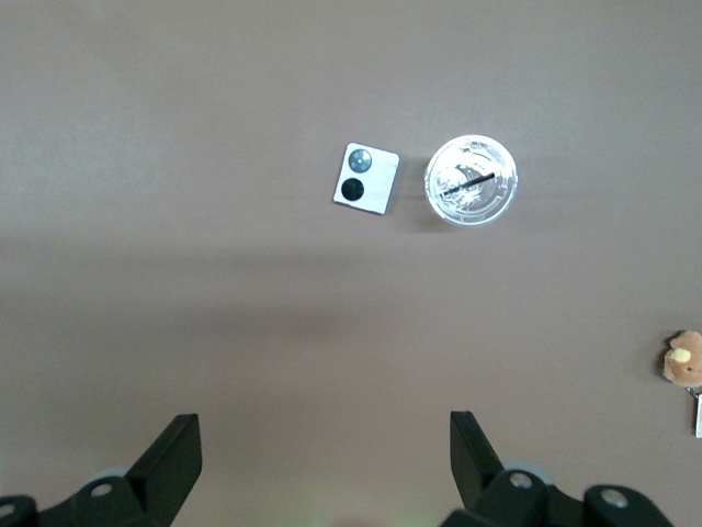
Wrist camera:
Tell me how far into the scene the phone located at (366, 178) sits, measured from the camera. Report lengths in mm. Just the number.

593

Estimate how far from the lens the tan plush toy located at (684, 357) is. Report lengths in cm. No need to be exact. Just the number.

58

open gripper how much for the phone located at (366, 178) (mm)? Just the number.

75

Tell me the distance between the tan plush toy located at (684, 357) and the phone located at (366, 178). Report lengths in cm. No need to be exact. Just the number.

51

